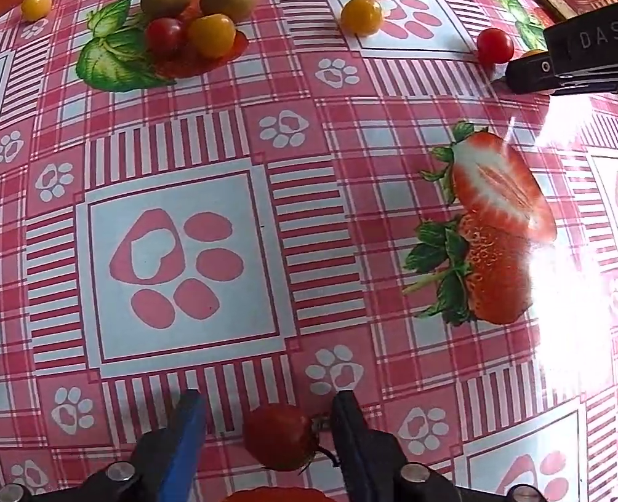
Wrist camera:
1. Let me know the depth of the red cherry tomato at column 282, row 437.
around 103 mm
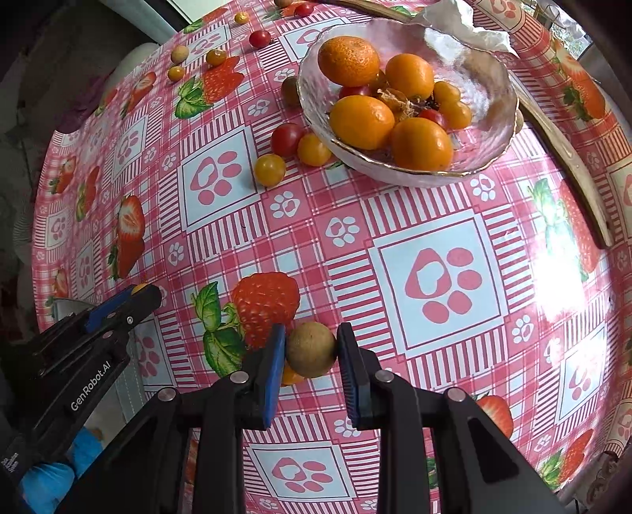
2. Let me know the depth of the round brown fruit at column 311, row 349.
around 110 mm
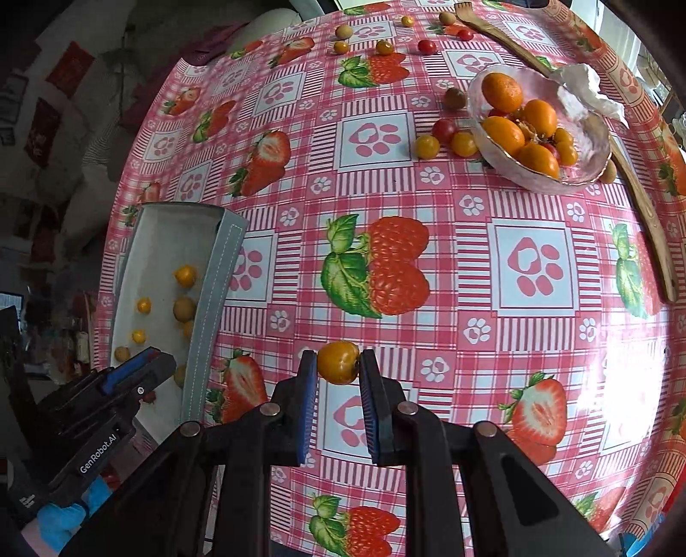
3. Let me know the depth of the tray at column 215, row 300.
around 234 mm
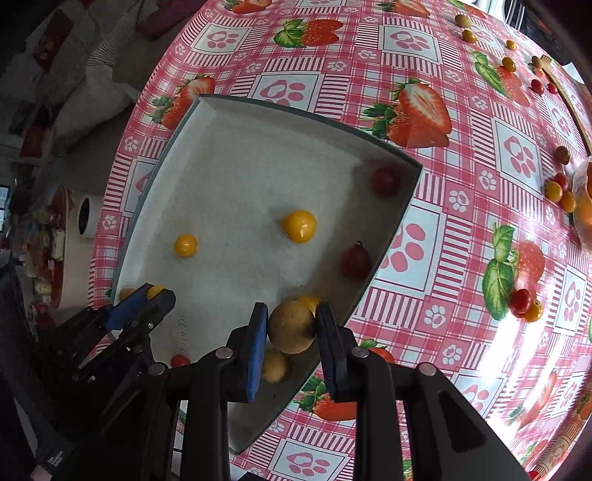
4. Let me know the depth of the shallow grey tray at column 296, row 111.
around 147 mm
